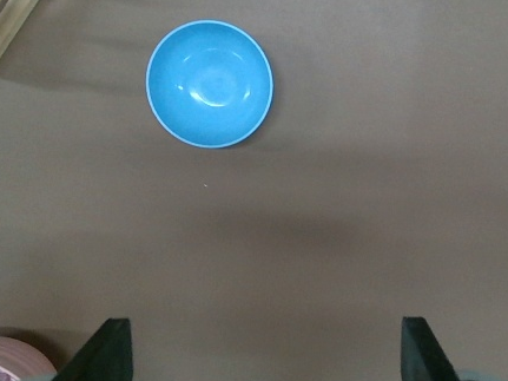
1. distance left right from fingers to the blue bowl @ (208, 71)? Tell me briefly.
Taken left-right from the claw, the blue bowl @ (208, 71) is located 9.1 centimetres to the left.
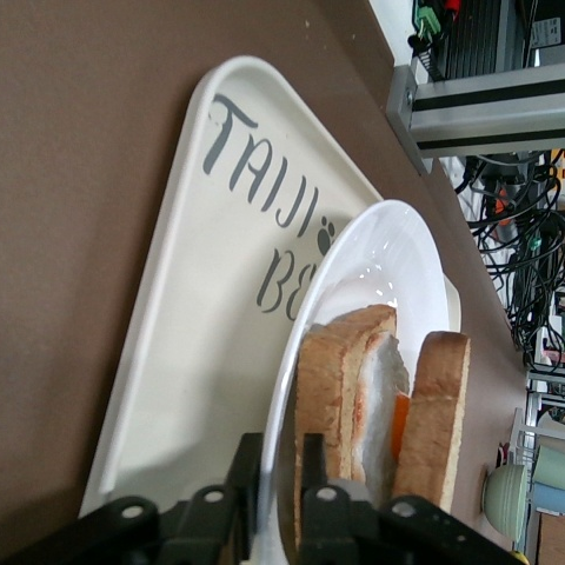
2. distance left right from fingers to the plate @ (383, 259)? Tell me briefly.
Taken left-right from the claw, the plate @ (383, 259) is located 4.9 centimetres to the right.
